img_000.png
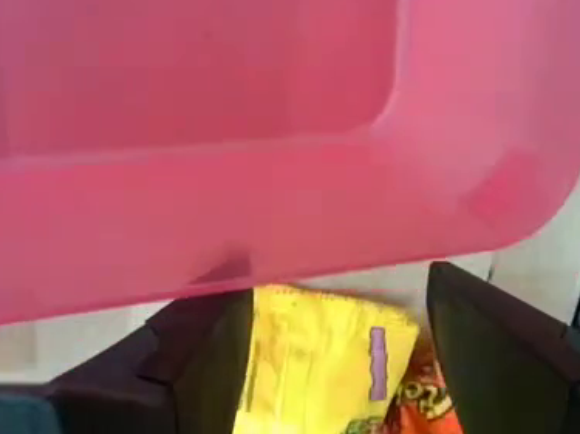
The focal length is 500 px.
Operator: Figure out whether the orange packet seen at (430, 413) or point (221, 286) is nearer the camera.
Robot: point (221, 286)
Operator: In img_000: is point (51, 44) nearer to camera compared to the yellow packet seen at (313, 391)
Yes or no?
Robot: yes
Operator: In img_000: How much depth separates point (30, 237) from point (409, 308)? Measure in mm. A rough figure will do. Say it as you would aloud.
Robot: seventy-five millimetres
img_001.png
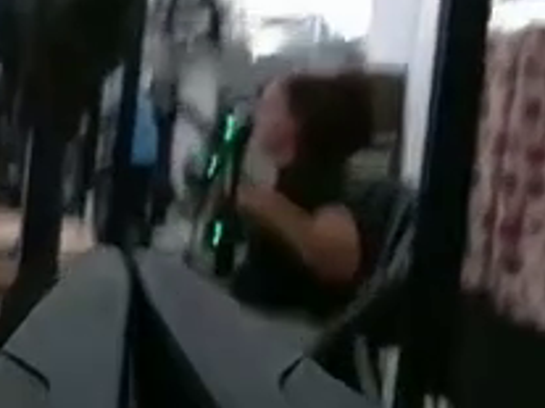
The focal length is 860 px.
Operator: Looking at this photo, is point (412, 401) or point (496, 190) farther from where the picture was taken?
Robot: point (496, 190)
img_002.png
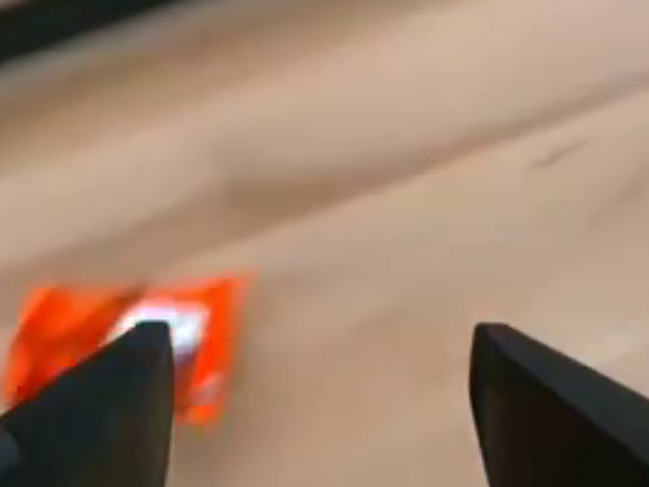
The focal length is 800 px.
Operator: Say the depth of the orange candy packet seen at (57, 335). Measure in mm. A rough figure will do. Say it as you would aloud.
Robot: two hundred sixty-seven millimetres
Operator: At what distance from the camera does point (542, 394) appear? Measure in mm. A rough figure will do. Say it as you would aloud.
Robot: eighty-seven millimetres
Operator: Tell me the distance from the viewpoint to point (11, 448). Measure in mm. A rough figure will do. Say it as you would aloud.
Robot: sixty-seven millimetres
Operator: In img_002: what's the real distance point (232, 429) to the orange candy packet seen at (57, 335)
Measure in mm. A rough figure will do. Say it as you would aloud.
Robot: seventy millimetres
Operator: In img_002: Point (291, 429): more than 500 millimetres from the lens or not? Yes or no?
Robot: no
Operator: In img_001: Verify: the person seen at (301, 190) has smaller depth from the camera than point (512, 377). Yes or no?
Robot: yes
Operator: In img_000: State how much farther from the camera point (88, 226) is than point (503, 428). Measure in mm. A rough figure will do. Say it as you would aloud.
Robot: thirty-eight millimetres
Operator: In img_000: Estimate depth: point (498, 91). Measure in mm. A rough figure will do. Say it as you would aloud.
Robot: one hundred twenty-three millimetres
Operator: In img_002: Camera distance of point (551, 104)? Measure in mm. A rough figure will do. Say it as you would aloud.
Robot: three hundred fifteen millimetres
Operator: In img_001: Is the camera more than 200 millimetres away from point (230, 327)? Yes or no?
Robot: no
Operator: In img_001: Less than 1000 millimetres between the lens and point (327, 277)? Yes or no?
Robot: no
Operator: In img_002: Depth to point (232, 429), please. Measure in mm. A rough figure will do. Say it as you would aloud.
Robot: two hundred eighty-three millimetres
